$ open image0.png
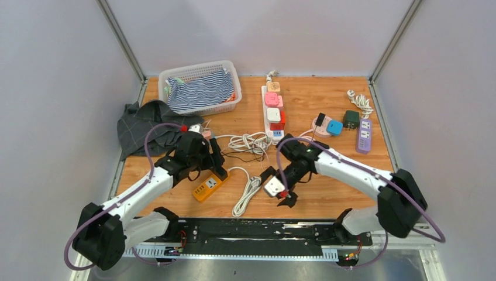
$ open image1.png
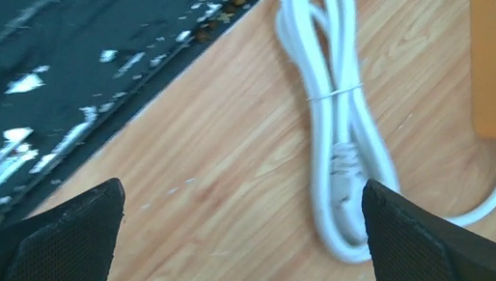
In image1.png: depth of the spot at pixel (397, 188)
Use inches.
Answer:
9.6 inches
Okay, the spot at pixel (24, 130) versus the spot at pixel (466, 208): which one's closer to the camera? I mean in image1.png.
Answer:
the spot at pixel (24, 130)
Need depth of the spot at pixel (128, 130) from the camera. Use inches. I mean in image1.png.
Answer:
9.1 inches
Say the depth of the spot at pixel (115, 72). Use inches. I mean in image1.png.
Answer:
9.0 inches
